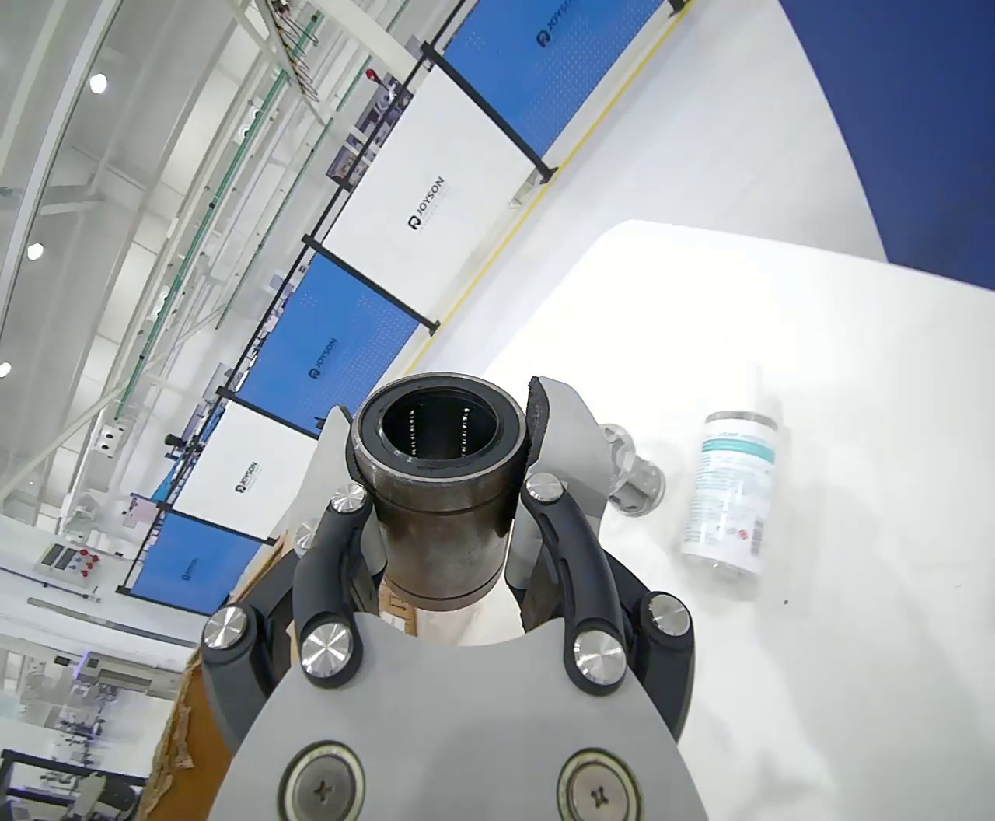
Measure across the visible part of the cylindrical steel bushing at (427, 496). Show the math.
Physical size ~ 7.4 cm
Edges: (405, 601), (454, 373)
Size in the image = sqrt((454 - 405)**2 + (601 - 373)**2) = 233 px
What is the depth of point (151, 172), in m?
3.794
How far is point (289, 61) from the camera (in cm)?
352.1
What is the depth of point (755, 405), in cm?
23.9
